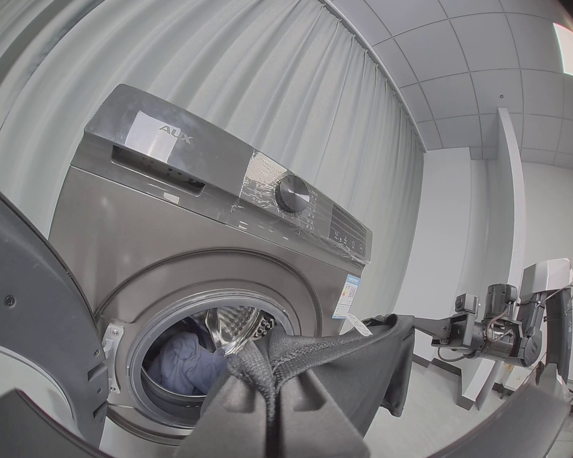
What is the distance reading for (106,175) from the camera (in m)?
0.150

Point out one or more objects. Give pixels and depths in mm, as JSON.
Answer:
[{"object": "drum", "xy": [234, 328], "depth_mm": 577}]

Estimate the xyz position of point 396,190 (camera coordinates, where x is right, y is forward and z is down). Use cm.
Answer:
(115.9, 180.2, -41.4)

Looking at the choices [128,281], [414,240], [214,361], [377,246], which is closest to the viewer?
[128,281]

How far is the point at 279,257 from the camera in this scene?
29.6 centimetres

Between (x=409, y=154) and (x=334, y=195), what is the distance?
171.3 centimetres

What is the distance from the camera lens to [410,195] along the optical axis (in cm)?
208.6

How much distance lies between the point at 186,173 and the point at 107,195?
0.098m

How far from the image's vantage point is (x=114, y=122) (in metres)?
0.142

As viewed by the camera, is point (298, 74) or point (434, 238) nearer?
point (298, 74)

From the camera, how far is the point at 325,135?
1117 millimetres

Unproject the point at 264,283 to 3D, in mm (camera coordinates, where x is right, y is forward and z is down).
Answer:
(-37, 297, 91)

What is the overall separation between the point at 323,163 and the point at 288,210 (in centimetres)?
94.4

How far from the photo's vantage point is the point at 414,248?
7.261 ft

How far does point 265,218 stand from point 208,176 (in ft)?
0.328

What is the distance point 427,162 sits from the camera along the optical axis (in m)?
2.473

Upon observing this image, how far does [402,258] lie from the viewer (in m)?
2.073

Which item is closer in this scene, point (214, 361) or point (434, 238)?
point (214, 361)
